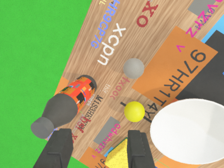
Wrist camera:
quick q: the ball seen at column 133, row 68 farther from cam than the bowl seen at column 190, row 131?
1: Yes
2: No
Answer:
2
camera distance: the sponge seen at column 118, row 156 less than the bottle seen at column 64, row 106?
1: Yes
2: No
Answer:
2
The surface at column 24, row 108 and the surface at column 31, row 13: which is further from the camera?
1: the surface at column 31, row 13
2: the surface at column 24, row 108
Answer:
2
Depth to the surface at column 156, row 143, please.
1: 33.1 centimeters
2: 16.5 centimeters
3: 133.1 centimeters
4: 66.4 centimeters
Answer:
1
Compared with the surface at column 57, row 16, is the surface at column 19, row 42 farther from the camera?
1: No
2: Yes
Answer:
2
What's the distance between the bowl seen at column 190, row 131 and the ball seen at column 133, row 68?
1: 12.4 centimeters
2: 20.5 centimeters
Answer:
2
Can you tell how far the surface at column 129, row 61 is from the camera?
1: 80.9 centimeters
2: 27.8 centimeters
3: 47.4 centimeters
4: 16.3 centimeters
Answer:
2
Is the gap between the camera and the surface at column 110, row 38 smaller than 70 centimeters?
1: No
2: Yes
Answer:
2
